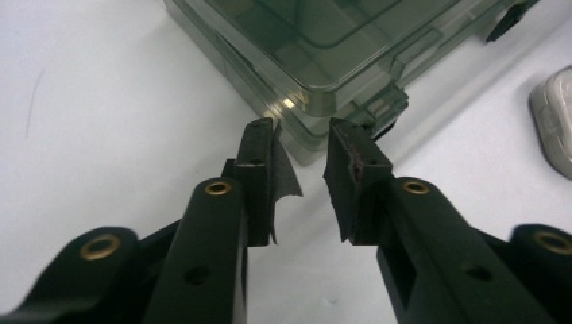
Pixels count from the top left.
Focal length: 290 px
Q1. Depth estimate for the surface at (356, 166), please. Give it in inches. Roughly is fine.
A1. approx. 3 inches

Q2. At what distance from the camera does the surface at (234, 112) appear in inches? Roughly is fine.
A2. approx. 6 inches

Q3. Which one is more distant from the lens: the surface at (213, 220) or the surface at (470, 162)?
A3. the surface at (470, 162)

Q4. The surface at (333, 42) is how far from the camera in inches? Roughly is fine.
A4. approx. 7 inches

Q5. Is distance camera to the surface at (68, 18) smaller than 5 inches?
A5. no

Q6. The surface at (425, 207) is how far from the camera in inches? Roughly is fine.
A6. approx. 3 inches

